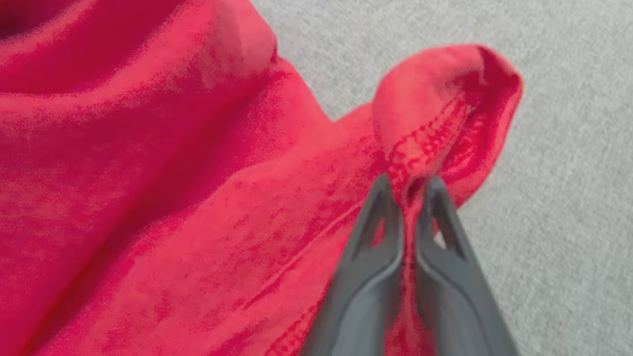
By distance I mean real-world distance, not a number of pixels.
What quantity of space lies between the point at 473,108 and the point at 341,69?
0.106m

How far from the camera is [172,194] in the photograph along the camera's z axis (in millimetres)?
154

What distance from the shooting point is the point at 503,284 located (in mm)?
150

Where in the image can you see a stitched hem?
[450, 93]

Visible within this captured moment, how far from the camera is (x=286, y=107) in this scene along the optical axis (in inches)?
7.14

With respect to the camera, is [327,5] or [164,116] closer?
[164,116]

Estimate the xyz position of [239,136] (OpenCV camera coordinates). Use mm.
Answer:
(-26, -15, 170)

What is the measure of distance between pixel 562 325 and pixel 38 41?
0.540ft

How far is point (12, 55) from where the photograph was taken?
110 mm

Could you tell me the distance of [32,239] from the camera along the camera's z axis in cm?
12.0

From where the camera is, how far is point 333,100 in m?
0.197

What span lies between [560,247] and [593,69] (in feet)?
0.391

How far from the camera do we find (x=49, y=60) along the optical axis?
0.112 m

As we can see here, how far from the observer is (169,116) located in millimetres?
127

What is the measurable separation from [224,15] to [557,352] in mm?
141

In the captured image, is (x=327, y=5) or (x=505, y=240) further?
(x=327, y=5)

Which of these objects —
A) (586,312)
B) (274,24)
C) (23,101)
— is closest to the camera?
(23,101)

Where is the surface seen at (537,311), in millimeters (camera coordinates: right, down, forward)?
(73, 44, 147)
